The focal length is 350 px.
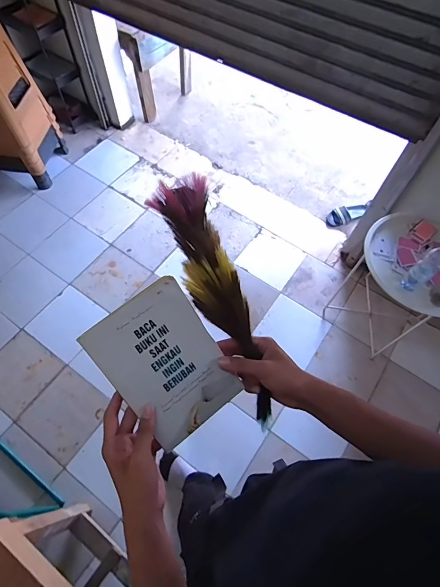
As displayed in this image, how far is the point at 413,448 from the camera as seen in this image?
17.66 inches

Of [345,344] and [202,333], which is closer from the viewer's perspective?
[202,333]

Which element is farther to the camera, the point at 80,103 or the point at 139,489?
the point at 80,103

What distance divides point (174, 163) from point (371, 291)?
132.2 centimetres

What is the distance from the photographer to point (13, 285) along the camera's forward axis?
5.638 ft

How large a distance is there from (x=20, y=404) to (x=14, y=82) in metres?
1.46

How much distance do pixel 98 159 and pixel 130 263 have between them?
76.7 cm

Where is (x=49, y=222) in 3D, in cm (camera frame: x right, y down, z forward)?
(-90.9, -37.9, 186.1)

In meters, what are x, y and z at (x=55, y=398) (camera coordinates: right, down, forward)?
(-0.703, 0.446, 1.485)

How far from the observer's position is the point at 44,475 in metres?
1.34

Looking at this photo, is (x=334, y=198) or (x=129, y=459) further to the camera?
(x=334, y=198)

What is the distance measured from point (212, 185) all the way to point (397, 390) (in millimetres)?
1409

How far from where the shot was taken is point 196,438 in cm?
192.2

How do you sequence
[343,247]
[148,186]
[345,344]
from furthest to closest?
[148,186] → [343,247] → [345,344]

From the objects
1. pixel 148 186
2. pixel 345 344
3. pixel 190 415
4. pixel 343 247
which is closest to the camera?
pixel 190 415

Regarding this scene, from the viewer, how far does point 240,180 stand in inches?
79.89

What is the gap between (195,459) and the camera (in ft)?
6.25

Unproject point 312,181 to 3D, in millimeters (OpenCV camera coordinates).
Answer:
(541, -655, 2044)

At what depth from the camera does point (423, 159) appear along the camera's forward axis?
1.24 metres

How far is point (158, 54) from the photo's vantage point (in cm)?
189.4

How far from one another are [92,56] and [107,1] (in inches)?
12.69

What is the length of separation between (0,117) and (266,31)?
1.23 metres

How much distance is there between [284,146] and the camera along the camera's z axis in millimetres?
2188
